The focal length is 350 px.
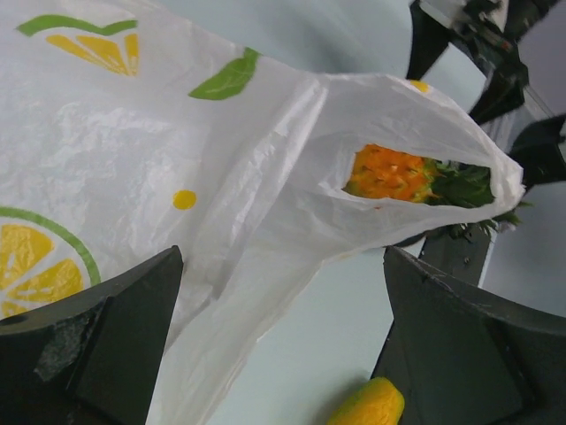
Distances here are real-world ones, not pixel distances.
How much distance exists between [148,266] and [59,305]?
3.5cm

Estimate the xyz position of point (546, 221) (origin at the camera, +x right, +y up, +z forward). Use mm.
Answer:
(496, -22, 644)

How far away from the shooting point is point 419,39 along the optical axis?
1.263 feet

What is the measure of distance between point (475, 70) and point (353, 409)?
61.9 centimetres

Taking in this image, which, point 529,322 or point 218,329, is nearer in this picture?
point 529,322

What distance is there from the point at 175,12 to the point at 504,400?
0.444 metres

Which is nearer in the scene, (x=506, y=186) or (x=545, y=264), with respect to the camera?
(x=506, y=186)

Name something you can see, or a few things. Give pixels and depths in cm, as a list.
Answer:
- pineapple [389, 173]: 37.0 cm
- plastic bag [177, 132]: 31.0 cm
- yellow-orange mango [371, 405]: 35.1 cm

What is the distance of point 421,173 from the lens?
37.3 cm

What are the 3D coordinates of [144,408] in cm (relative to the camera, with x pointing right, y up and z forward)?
(-4.6, -6.4, 11.0)

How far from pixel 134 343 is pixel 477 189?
1.254ft

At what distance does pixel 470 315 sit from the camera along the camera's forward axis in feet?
0.264

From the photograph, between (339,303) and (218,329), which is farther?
(339,303)

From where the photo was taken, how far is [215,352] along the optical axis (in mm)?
341

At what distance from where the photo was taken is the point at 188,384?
1.064ft

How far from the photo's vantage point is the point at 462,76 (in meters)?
0.618

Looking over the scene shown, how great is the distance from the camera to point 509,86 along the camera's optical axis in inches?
12.81

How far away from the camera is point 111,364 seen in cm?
8.9
